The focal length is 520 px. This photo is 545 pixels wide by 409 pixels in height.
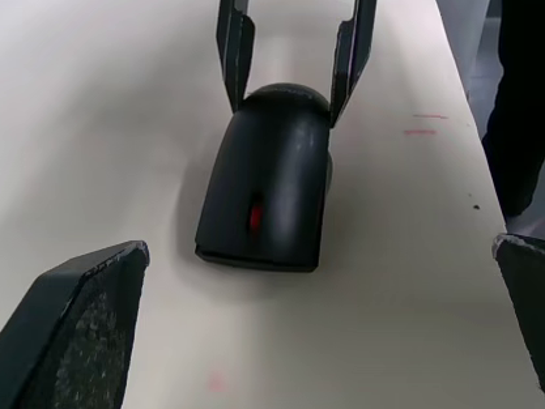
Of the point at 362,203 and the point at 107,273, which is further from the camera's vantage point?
the point at 362,203

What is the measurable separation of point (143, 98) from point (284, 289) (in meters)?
0.201

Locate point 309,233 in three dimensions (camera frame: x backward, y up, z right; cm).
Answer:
(-23.7, -1.3, 1.7)

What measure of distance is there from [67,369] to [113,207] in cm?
22.9

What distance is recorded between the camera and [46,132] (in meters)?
0.344

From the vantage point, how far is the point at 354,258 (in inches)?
9.72

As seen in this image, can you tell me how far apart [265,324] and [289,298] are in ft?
0.056

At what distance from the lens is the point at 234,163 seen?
0.250 meters

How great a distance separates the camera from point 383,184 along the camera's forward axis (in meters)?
0.286

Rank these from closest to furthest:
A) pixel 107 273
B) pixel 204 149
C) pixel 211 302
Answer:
pixel 107 273, pixel 211 302, pixel 204 149

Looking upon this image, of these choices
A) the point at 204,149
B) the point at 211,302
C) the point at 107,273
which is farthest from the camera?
the point at 204,149

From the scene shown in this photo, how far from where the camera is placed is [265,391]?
0.198 metres

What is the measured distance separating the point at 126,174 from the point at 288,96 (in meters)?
0.109

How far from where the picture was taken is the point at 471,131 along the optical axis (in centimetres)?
32.0

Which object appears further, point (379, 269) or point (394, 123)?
point (394, 123)

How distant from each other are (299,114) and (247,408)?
14.1 centimetres

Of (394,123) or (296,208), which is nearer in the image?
(296,208)

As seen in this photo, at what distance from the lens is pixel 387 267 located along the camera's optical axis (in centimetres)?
24.1

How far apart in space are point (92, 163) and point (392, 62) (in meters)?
0.231

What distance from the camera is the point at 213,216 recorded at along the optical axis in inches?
9.39

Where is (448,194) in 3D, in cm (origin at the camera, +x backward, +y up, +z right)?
(-27.7, 0.6, 9.5)

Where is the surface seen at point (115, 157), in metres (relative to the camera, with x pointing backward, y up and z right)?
(-0.318, 0.029, -0.096)

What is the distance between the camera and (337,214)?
27.0 centimetres
